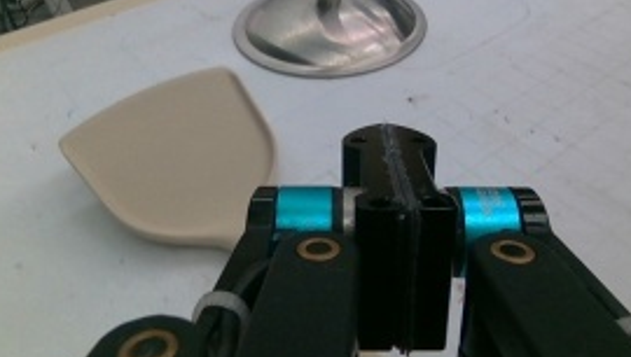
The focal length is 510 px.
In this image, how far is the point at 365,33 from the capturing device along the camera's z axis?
368 millimetres

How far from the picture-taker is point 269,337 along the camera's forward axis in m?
0.054

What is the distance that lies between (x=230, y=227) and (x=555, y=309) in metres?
0.202

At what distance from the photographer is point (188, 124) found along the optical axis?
0.900 ft

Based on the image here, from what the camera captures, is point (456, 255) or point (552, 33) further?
point (552, 33)

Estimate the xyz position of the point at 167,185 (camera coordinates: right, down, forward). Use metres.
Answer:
(-0.074, 0.003, 0.258)

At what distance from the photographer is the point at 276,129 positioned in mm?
306

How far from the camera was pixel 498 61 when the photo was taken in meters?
0.342

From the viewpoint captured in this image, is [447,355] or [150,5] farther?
[150,5]

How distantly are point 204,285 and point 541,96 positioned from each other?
0.230 meters

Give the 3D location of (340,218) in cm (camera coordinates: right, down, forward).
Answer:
(0.4, 0.6, 7.8)

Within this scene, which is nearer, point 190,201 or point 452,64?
point 190,201

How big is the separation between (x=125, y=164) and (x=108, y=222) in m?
0.031

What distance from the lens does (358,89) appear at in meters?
0.329

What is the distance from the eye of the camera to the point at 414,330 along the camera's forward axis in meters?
0.076

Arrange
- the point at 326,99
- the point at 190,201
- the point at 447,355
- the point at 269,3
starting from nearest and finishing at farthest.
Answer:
1. the point at 447,355
2. the point at 190,201
3. the point at 326,99
4. the point at 269,3

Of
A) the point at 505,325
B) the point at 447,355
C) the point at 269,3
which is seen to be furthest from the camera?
the point at 269,3

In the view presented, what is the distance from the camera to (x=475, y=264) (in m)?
0.068

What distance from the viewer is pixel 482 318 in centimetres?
6.6

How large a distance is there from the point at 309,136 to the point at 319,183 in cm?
3.8

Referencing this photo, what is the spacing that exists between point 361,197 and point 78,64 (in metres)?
0.357

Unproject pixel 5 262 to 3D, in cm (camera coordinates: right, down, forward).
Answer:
(-14.8, 4.0, 25.0)

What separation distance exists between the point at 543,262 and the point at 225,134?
0.228 metres
